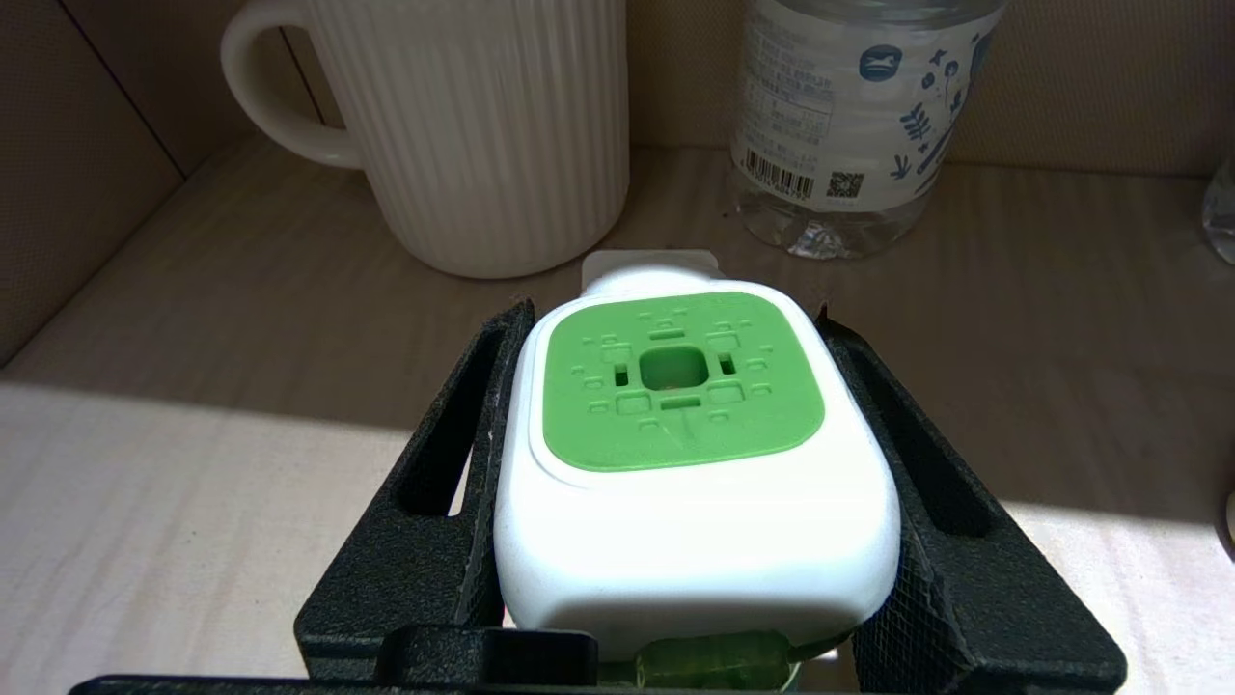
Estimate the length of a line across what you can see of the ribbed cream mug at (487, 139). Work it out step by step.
Physical size: about 11.7 cm
Edge pixels: (271, 139), (628, 139)
Apparent size = 628 - 271 = 357 px
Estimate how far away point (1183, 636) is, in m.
0.142
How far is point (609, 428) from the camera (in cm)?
7.3
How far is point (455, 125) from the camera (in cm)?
17.0
